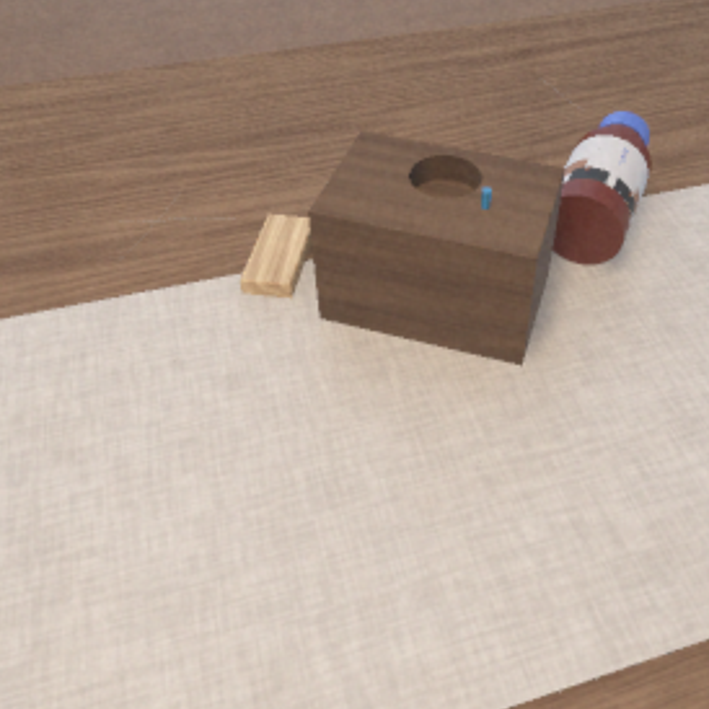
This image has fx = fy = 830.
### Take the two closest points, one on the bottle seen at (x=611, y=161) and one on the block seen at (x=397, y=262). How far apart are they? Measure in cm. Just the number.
1.3

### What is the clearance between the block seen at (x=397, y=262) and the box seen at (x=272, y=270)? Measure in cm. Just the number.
1.8

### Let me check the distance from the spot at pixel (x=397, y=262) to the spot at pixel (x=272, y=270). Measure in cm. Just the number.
8.1

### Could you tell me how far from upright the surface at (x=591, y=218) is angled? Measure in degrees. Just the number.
0

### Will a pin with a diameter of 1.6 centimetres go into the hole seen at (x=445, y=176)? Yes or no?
yes

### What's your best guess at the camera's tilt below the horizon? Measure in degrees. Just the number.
48

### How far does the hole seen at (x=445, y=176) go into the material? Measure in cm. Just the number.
1.4

